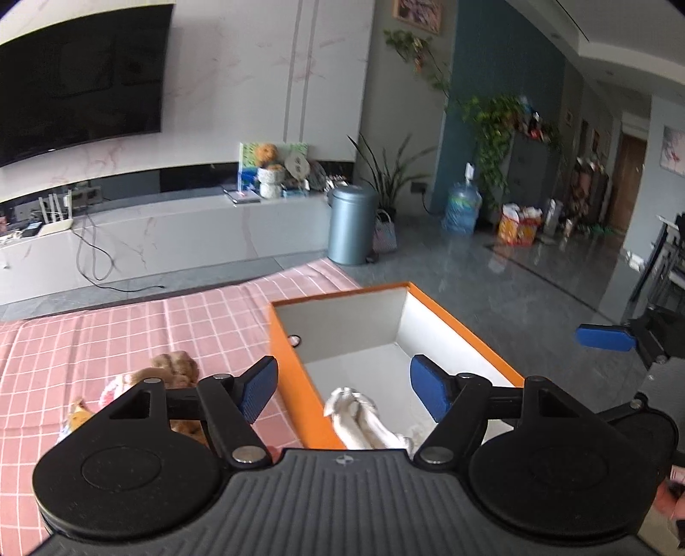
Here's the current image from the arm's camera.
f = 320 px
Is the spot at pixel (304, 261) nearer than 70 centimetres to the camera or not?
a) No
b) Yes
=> a
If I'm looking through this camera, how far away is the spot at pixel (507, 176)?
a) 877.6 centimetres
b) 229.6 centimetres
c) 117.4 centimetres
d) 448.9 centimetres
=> b
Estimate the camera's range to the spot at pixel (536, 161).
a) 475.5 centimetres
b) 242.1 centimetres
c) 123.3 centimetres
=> b
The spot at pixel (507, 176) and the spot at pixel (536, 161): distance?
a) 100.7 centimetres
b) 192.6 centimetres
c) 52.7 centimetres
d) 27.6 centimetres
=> c
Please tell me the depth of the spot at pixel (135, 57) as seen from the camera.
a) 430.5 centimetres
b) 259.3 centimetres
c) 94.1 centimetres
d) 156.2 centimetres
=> c
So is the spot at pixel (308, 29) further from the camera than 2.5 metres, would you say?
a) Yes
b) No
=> b
